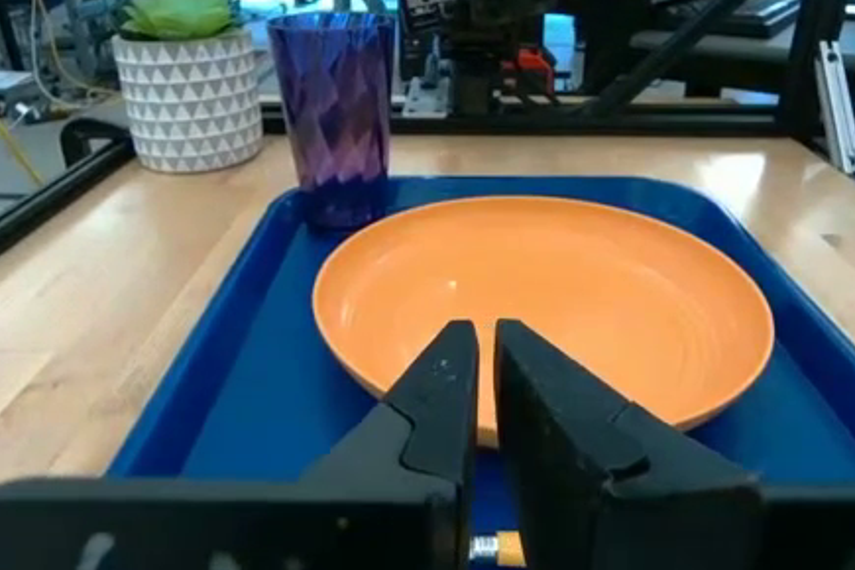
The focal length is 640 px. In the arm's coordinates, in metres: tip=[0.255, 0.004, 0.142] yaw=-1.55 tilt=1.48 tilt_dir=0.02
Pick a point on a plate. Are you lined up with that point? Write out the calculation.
Plate: at (545, 305)
Spot straight below the gripper: below the picture
Error right in the picture ≈ 0.061 m
Error up in the picture ≈ 0.267 m
Picture right, in the arm's axes = (cos(yaw), sin(yaw)) = (cos(-1.55), sin(-1.55)) = (0.021, -1.000)
Picture up, in the arm's axes = (-sin(yaw), cos(yaw)) = (1.000, 0.021)
Move = error right × picture right + error up × picture up = 0.061 × (0.021, -1.000) + 0.267 × (1.000, 0.021) = (0.268, -0.055) m
New position = tip + move = (0.255, 0.004) + (0.268, -0.055) = (0.523, -0.051) m
Length of the move = √(0.268² + (-0.055)²) = 0.274 m
Lined up (within 0.02 m)? 0.274 ≥ 0.02, so no
